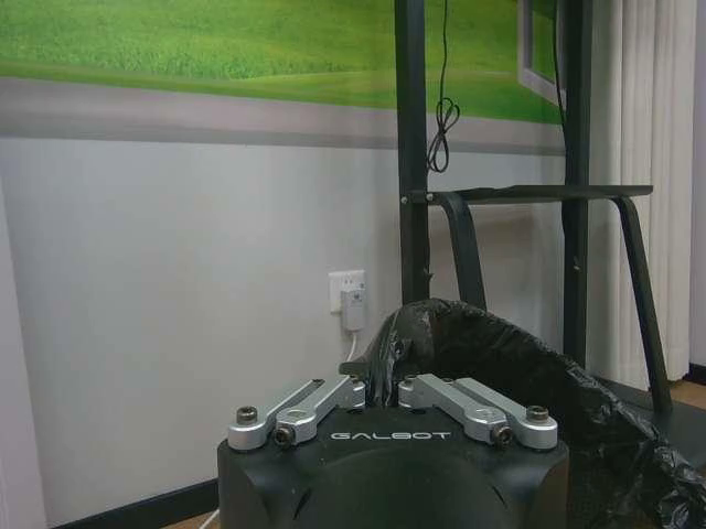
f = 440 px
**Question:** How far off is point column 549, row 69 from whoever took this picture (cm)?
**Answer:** Around 116 cm

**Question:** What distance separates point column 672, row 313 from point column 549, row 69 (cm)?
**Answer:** Around 78 cm

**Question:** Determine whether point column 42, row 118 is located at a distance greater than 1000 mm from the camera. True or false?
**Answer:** False

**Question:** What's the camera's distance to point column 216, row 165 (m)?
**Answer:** Around 0.79 m

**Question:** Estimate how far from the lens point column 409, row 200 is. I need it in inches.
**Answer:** Around 32 in

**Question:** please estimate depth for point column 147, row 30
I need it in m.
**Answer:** Around 0.72 m

